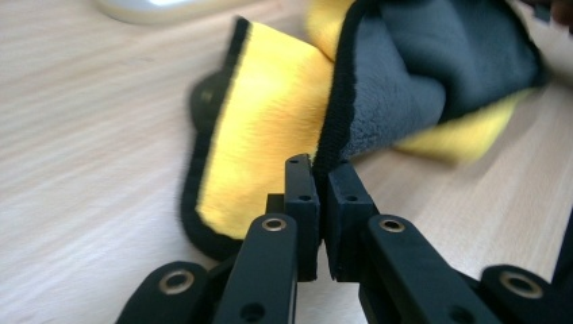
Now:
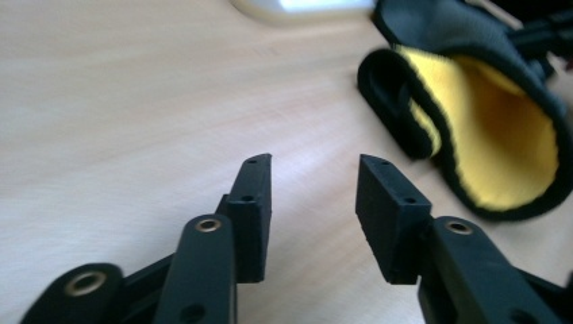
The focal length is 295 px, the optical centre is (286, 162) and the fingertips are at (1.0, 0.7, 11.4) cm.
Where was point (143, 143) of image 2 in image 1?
out of view
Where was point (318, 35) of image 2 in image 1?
[207, 26]
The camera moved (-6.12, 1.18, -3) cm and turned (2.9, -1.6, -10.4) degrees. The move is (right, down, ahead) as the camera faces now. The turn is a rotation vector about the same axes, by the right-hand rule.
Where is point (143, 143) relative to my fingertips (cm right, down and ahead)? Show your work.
Match in image 1: out of view, so can't triangulate
Depth ≈ 14.4 cm
Right of the camera = (x - centre x) × depth / focal length = (143 - 286) × 14.4 / 295 = -7.0 cm
Down from the camera = (y - centre y) × depth / focal length = (143 - 162) × 14.4 / 295 = -0.9 cm
Offset = (right, down, depth) - fingertips = (-7.0, -0.9, 14.4) - (1.0, 0.7, 11.4) = (-8.0, -1.6, 3.0) cm
Would the fingertips close on that exact spot? no
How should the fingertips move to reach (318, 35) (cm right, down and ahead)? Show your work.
Match in image 1: (207, 26)
Lens distortion: small
With the camera's turn undone = (207, 26) rotated by (-2.9, 1.6, 10.4) degrees = (241, 34)
Disparity in x = 241 - 318 = -77 px
Pixels from centre = 241 - 286 = -45 px
Depth = (focal length × move right - pixels from centre × move ahead) / disparity = (295 × (-6.12) - (-45) × (-3)) / (-77) = (-1805.4 - 135) / (-77) = -1940.4 / (-77) = 25.2 cm
Right of the camera = (x - centre x) × depth / focal length = (318 - 286) × 25.2 / 295 = 2.7 cm
Down from the camera = (y - centre y) × depth / focal length = (35 - 162) × 25.2 / 295 = -10.8 cm
Offset = (right, down, depth) - fingertips = (2.7, -10.8, 25.2) - (1.0, 0.7, 11.4) = (1.7, -11.5, 13.8) cm
Would the fingertips close on that exact spot? no
